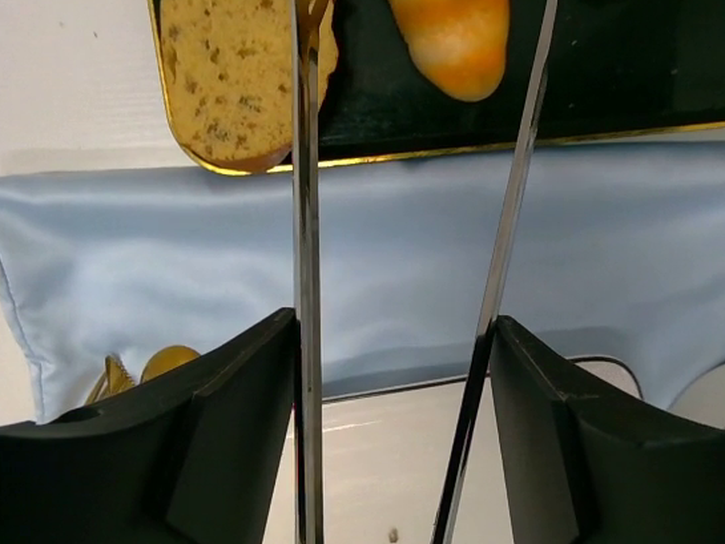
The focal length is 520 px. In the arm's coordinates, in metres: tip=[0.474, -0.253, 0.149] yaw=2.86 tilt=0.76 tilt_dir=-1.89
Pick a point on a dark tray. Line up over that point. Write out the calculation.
Dark tray: at (720, 40)
Spot straight below the gripper: (394, 268)
Gap right in the picture ≈ 0.159 m
Gap up in the picture ≈ 0.114 m
Picture right, in the arm's axes = (cos(yaw), sin(yaw)) = (cos(2.86), sin(2.86)) = (-0.961, 0.278)
Picture up, in the arm's axes = (-sin(yaw), cos(yaw)) = (-0.278, -0.961)
Move = gap right · picture right + gap up · picture up = 0.159 · (-0.961, 0.278) + 0.114 · (-0.278, -0.961) = (-0.184, -0.065) m
New position = tip + move = (0.474, -0.253) + (-0.184, -0.065) = (0.290, -0.318) m
Length of the move = √((-0.184)² + (-0.065)²) = 0.195 m
Already lined up (within 0.02 m)? 0.195 ≥ 0.02, so no
